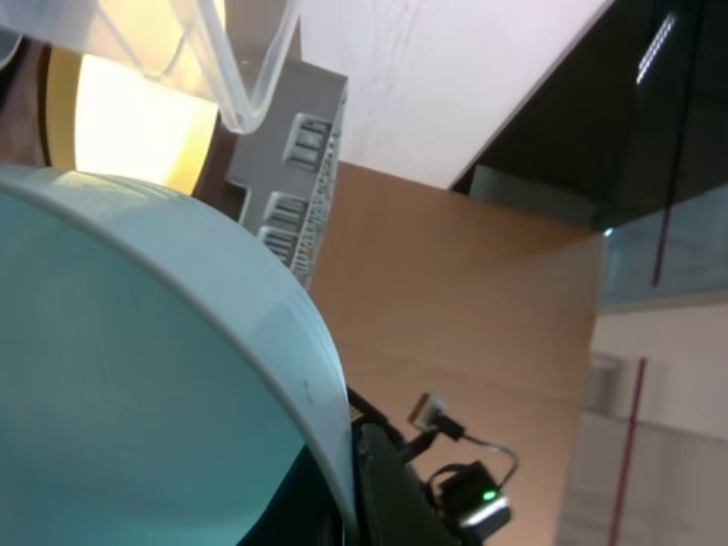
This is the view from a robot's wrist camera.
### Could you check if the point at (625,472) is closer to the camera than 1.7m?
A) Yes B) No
B

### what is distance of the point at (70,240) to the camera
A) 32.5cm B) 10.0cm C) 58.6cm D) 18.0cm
B

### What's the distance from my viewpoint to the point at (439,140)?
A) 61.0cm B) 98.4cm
B

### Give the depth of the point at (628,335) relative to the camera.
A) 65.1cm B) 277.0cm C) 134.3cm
B

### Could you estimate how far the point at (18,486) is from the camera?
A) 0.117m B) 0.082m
A

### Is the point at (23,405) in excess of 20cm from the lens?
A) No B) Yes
A

